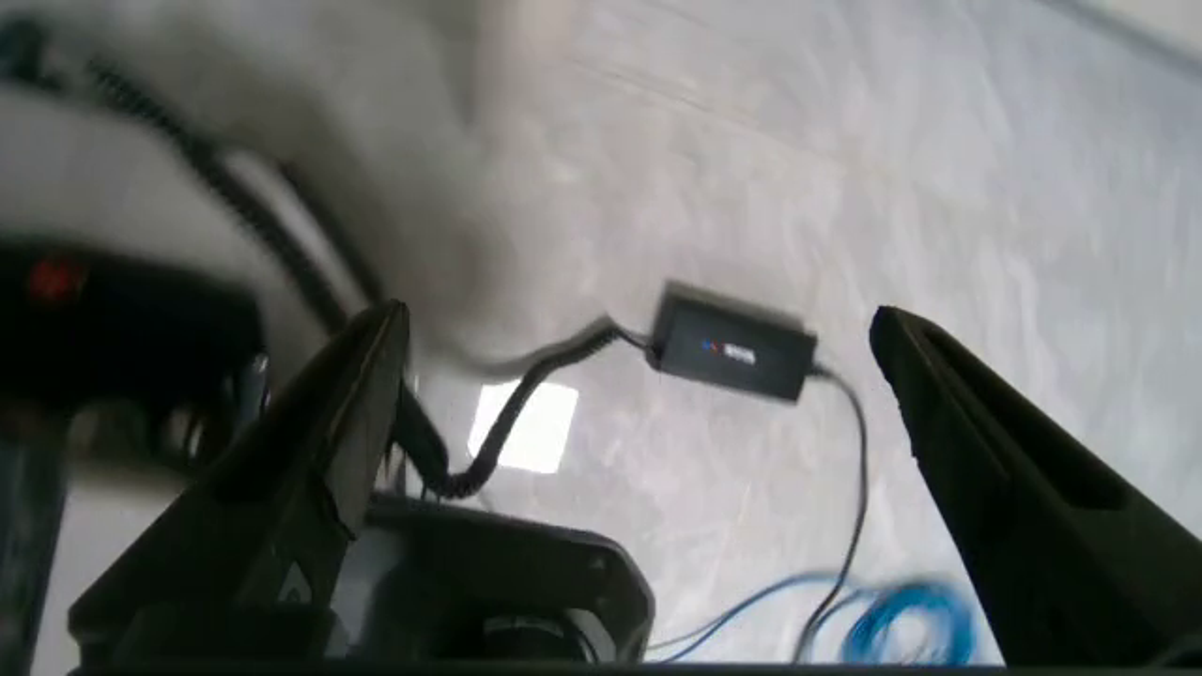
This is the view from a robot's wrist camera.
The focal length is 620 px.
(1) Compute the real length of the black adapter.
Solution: It comes to about 219 mm.
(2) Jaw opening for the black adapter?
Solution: Probably around 106 mm.
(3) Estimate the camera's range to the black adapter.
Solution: It's 797 mm away.
